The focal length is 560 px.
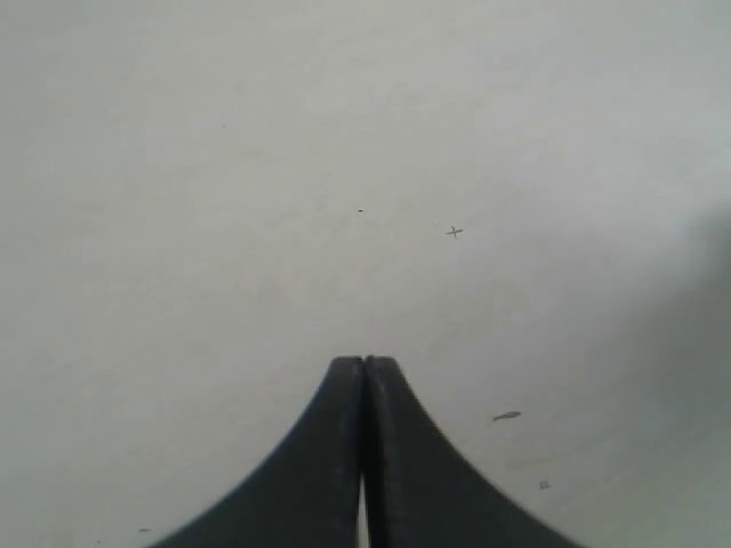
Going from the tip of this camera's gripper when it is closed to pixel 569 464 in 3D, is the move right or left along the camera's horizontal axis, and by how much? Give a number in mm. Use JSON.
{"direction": "right", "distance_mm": 92}

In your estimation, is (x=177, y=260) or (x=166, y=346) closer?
(x=166, y=346)

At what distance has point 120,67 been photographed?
0.389 metres

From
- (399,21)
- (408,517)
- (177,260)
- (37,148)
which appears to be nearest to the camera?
(408,517)

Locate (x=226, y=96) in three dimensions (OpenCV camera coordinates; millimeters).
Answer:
(-92, -102, 379)

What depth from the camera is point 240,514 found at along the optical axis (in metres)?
0.064

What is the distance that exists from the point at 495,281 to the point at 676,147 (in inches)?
6.74

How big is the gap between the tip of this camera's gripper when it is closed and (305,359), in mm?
164

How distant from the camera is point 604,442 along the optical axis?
0.870 ft

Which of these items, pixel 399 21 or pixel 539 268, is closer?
pixel 539 268

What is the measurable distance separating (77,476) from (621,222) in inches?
12.37

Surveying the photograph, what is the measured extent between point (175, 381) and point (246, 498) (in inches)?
8.60

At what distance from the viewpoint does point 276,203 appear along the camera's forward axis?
332 millimetres

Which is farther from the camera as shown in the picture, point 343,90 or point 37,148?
point 343,90

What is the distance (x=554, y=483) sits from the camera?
254mm

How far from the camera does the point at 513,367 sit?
28.3cm

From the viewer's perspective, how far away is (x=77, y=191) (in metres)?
0.329

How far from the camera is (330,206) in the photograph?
0.333m

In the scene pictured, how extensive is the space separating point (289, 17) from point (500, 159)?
0.654 ft

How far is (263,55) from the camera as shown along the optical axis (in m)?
0.405

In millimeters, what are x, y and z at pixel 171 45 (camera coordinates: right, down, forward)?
(-137, -145, 406)

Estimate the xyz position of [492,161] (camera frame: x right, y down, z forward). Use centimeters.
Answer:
(8.2, -5.5, 35.9)

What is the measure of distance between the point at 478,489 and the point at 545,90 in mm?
375

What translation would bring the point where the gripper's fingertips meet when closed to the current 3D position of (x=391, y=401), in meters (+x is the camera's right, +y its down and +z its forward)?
(0.003, -0.006, -0.024)

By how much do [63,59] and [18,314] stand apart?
0.197 m

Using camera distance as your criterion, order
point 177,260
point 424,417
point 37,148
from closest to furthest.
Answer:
1. point 424,417
2. point 177,260
3. point 37,148

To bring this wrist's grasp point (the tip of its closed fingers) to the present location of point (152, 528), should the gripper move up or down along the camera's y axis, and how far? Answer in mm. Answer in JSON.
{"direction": "down", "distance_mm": 84}
